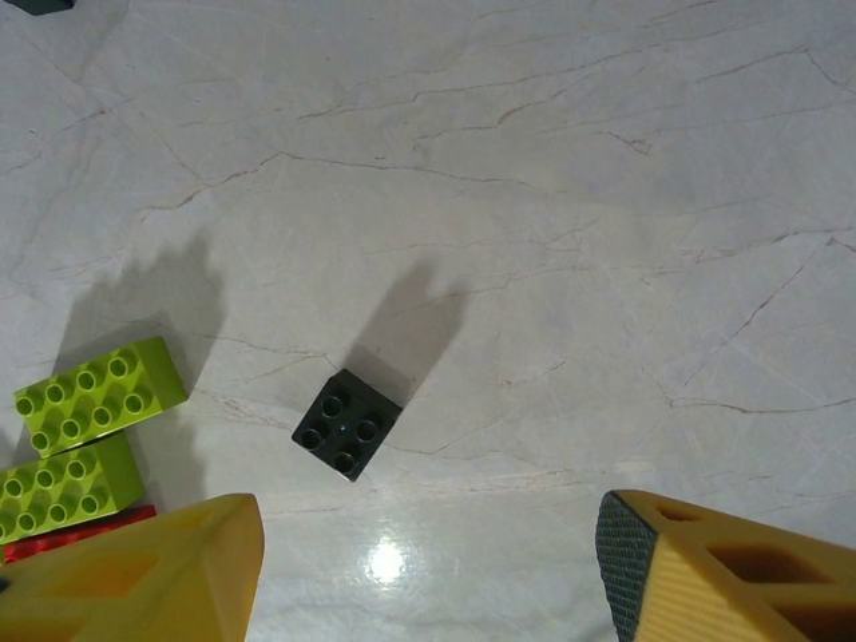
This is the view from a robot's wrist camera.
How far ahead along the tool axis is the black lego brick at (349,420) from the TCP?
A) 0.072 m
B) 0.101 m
B) 0.101 m
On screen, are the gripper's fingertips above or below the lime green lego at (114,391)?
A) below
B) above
A) below
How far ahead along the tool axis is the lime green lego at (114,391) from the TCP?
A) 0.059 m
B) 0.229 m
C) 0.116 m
C) 0.116 m
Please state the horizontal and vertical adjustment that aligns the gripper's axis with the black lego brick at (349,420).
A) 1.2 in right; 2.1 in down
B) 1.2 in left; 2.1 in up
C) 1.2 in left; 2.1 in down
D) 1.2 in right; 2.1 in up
C) 1.2 in left; 2.1 in down
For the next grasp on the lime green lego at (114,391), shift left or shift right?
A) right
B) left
B) left
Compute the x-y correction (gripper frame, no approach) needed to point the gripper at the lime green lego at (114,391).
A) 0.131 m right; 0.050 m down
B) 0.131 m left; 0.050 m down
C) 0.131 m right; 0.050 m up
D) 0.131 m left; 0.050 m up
B) 0.131 m left; 0.050 m down
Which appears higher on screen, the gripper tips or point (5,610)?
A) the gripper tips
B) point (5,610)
A) the gripper tips
